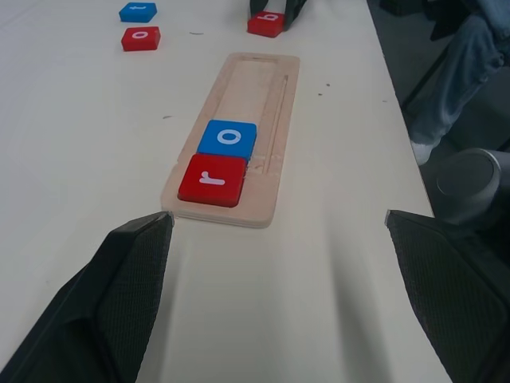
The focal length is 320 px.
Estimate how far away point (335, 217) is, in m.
0.165
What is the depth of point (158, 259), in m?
0.091
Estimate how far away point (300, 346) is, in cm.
12.5
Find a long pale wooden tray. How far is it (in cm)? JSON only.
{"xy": [253, 88], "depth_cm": 23.8}
